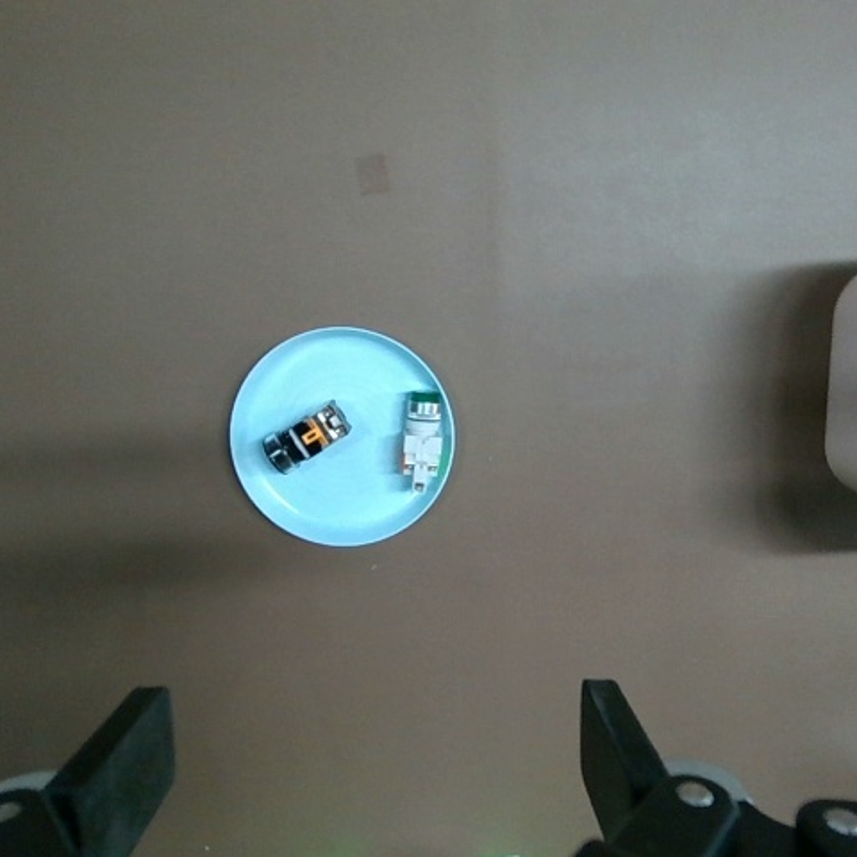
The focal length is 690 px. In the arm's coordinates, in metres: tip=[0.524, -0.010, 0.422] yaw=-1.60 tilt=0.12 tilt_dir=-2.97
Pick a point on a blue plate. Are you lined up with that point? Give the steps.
Blue plate: pixel (345, 499)
Going straight down, the gripper lands at: (400, 407)
Error right in the image ≈ -0.050 m
Error up in the image ≈ -0.078 m
Image right, in the arm's axes = (cos(yaw), sin(yaw)) = (cos(-1.60), sin(-1.60)) = (-0.029, -1.000)
Image up, in the arm's axes = (-sin(yaw), cos(yaw)) = (1.000, -0.029)
Move = error right × image right + error up × image up = -0.050 × (-0.029, -1.000) + (-0.078) × (1.000, -0.029) = (-0.077, 0.052) m
Target = tip + move = (0.524, -0.010) + (-0.077, 0.052) = (0.447, 0.042) m
Distance to move = √((-0.077)² + 0.052²) = 0.093 m
Lined up (within 0.02 m)? 0.093 ≥ 0.02, so no
